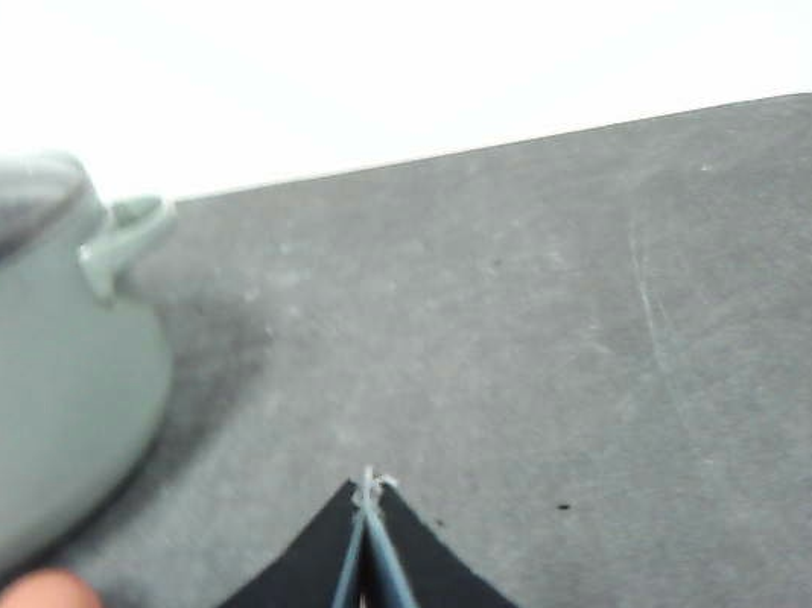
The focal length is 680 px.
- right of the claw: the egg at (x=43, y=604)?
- No.
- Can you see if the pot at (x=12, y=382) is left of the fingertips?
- Yes.
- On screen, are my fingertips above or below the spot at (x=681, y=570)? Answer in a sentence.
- In the image, the fingertips are above the spot at (x=681, y=570).
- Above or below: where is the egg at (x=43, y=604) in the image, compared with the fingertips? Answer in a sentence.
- The egg at (x=43, y=604) appears below the fingertips in the image.
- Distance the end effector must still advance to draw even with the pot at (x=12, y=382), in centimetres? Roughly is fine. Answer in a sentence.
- Projected onto the approach axis, the distance from the fingertips to the pot at (x=12, y=382) comes to 14 centimetres.
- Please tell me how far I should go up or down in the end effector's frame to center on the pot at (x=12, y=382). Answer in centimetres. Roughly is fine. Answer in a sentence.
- For the arm to point straight at the pot at (x=12, y=382), its up/down shift in the gripper's own frame is 3 centimetres down.
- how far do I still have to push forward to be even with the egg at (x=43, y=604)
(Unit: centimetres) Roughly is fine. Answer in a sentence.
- Moving straight along its axis, the tool tip reaches the level of the egg at (x=43, y=604) after 8 centimetres.
